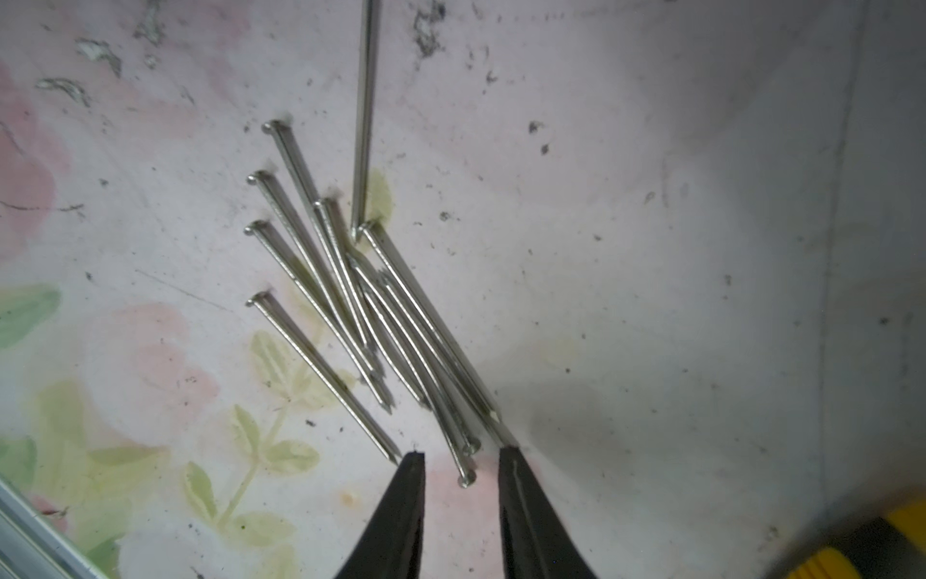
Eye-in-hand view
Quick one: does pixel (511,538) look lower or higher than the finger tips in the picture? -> lower
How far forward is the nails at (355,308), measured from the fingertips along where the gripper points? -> 0.032 m
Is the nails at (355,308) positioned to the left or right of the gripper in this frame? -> left
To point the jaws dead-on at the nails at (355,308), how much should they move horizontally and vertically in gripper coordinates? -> 0.036 m to the left, 0.032 m up
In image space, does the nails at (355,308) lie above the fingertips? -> yes
